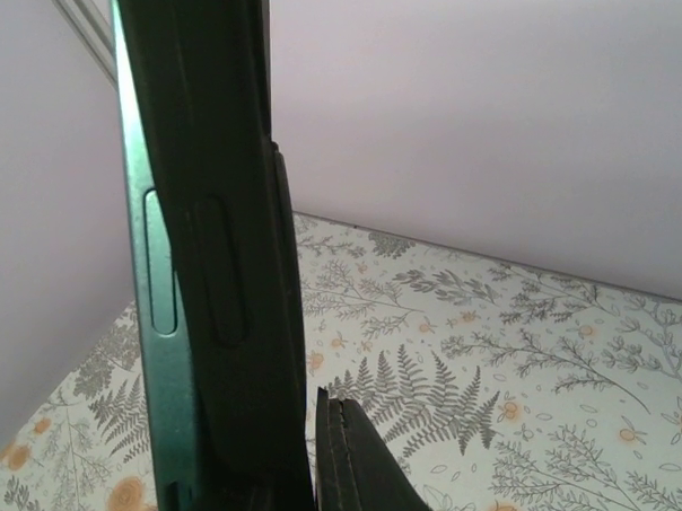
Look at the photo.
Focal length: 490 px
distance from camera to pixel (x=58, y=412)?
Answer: approximately 54.5 centimetres
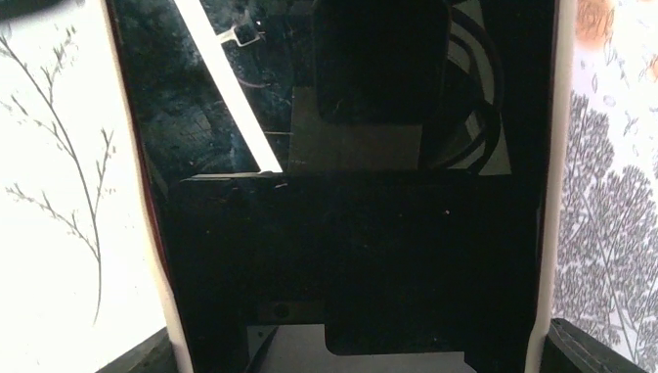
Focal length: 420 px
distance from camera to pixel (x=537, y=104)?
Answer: approximately 7.0 centimetres
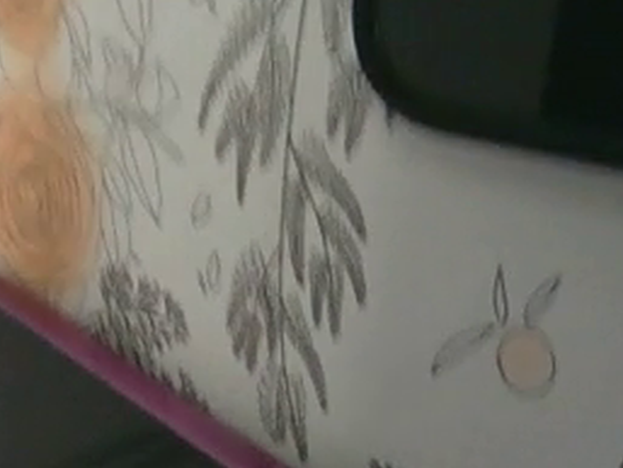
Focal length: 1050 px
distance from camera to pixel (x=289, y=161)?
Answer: approximately 15.7 centimetres
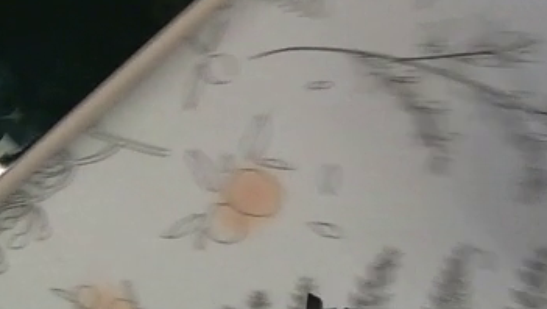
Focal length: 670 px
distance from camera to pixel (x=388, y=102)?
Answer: approximately 15.3 centimetres
